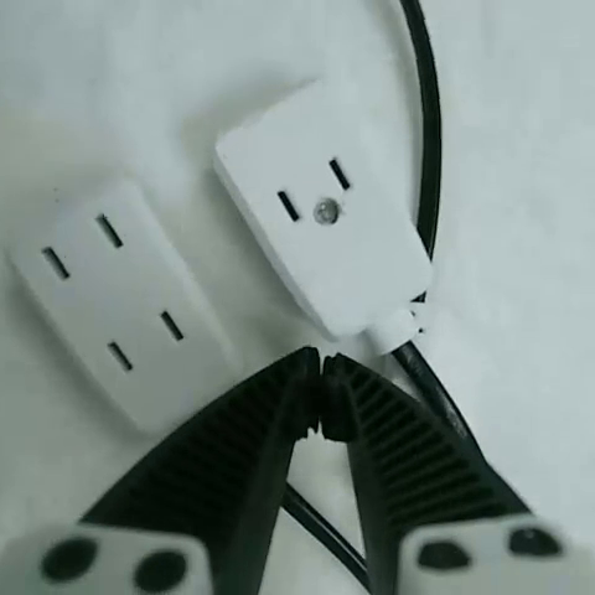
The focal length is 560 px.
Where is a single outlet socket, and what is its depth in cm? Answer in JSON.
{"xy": [324, 242], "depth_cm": 12.9}
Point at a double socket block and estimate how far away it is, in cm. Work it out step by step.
Location: (120, 299)
Endpoints: (69, 348), (191, 273)
Apparent span = √((191 - 69)² + (348 - 273)²) = 143 px
Actual span ≈ 3.2 cm
Distance from the camera = focal length · actual span / apparent span = 560 · 3.2 / 143 = 12.5 cm
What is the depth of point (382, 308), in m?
0.132
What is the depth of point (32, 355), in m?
0.138
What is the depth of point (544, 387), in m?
0.154
